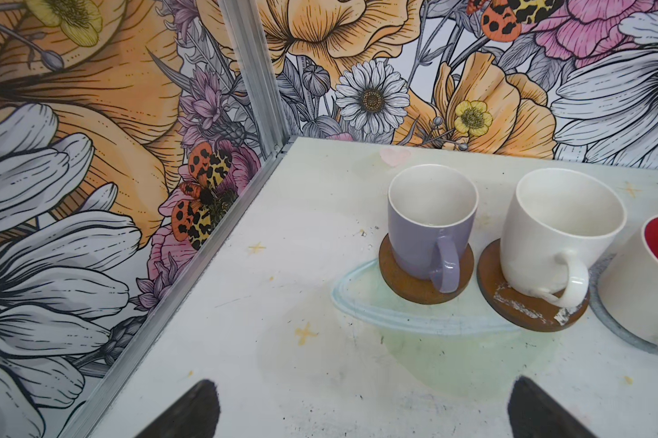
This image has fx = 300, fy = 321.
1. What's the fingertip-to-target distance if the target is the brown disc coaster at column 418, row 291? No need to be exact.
23 centimeters
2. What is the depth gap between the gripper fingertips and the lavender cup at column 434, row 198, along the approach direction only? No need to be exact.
25 centimeters
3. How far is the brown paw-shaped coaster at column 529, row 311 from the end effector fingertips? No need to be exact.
26 centimeters
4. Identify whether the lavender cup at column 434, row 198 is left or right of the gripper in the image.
right
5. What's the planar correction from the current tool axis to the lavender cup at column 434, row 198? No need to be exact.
right 8 centimeters / down 4 centimeters
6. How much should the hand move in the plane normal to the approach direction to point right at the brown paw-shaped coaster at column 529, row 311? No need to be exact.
right 17 centimeters / down 12 centimeters
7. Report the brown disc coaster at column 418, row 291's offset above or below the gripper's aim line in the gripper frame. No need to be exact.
down 11 centimeters
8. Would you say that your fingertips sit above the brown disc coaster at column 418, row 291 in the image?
no
